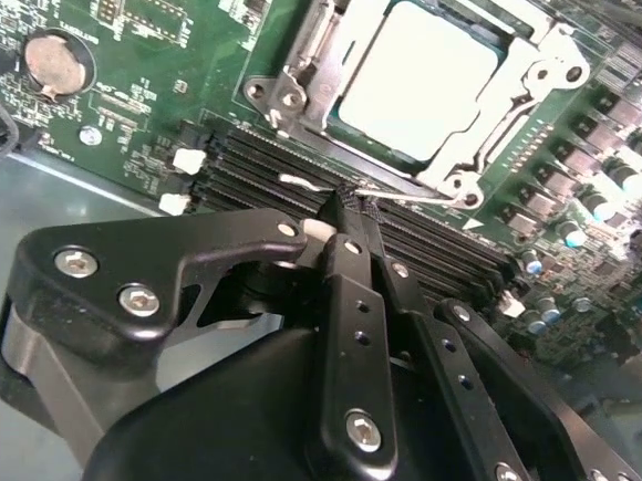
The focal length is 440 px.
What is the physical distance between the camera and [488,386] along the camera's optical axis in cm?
10.1

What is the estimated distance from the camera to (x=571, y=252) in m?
0.191

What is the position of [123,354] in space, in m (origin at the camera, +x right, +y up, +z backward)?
(-0.030, -0.017, -0.065)

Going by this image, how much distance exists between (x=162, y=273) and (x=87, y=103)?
0.120 metres

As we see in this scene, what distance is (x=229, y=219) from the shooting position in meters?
0.101

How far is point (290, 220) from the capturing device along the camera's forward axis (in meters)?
0.115

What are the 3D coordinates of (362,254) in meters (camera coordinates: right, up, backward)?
(0.011, -0.004, -0.120)

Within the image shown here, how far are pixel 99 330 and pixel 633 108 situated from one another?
0.566 ft

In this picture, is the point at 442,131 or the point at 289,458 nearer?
the point at 289,458

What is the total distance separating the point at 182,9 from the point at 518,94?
0.382 feet

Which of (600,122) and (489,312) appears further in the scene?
(489,312)

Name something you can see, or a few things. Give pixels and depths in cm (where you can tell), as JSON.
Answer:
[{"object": "wire locking lever", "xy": [420, 199]}, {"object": "cpu cover", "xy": [525, 68], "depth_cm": 14.3}]

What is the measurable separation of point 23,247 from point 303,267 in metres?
0.060

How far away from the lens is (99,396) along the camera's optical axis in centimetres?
6.3

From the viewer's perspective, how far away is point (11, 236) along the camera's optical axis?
14.9 cm

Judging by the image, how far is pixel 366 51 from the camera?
0.141m

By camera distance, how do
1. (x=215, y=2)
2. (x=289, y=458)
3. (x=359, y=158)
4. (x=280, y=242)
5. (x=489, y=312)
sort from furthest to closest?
1. (x=489, y=312)
2. (x=359, y=158)
3. (x=215, y=2)
4. (x=280, y=242)
5. (x=289, y=458)

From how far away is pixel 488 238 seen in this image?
0.621 ft
